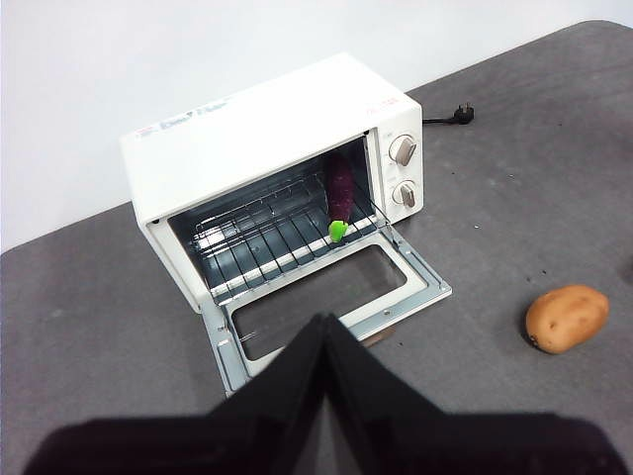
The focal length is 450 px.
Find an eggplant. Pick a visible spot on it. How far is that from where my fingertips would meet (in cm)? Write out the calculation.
Where the fingertips would meet: pixel (327, 346), depth: about 12.3 cm
Eggplant: pixel (339, 177), depth: about 60.8 cm
Forward = object depth - fingertip depth = 60.8 - 12.3 = 48.5 cm
Right of the fingertips: about 2.0 cm
Down from the fingertips: about -11.2 cm
Straight-line distance = sqrt(forward^2 + right^2 + down^2) = sqrt(48.5^2 + 2.0^2 + (-11.2)^2) = 49.8 cm
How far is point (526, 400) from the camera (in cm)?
48.4
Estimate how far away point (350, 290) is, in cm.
62.7
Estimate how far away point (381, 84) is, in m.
0.59
